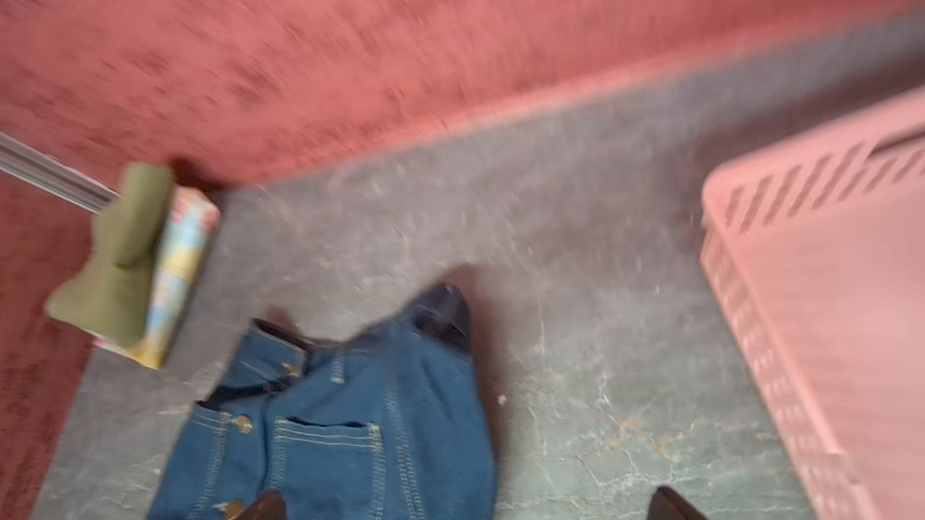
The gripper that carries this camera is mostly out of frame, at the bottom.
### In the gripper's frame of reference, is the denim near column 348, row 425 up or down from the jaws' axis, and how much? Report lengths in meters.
Down: 0.142 meters.

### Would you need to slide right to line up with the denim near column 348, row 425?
No.

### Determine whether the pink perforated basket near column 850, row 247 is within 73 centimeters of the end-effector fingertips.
Yes.

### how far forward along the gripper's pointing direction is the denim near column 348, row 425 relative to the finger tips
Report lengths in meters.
0.178 meters.

